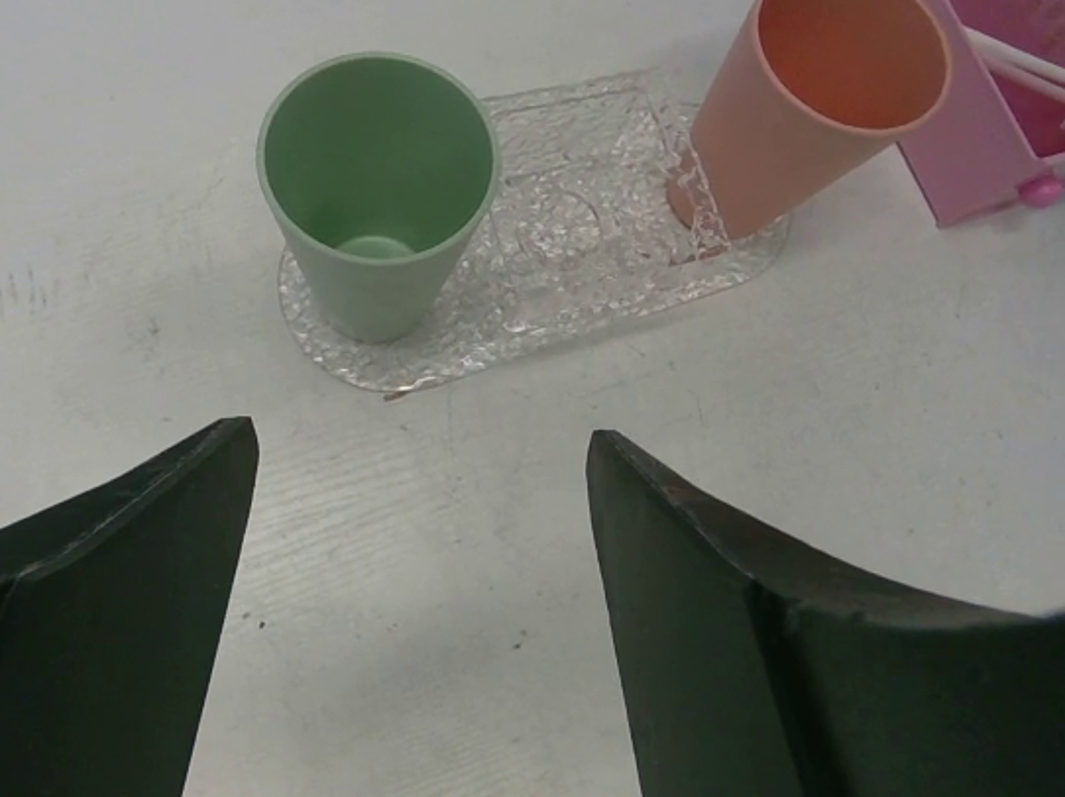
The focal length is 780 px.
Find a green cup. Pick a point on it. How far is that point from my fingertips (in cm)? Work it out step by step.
Where the fingertips would meet: at (418, 443), depth ≈ 14.9 cm
Green cup: at (376, 154), depth ≈ 33.8 cm
Forward = object depth - fingertip depth = 33.8 - 14.9 = 18.9 cm
Right of the fingertips ≈ -2.5 cm
Down from the fingertips ≈ -10.5 cm
Straight-line distance = sqrt(forward^2 + right^2 + down^2) = sqrt(18.9^2 + (-2.5)^2 + (-10.5)^2) = 21.8 cm
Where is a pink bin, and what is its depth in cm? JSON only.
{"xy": [991, 150], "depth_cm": 40.4}
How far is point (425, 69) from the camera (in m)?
0.29
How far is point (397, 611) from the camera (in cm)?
35.8
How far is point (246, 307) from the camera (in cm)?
39.2
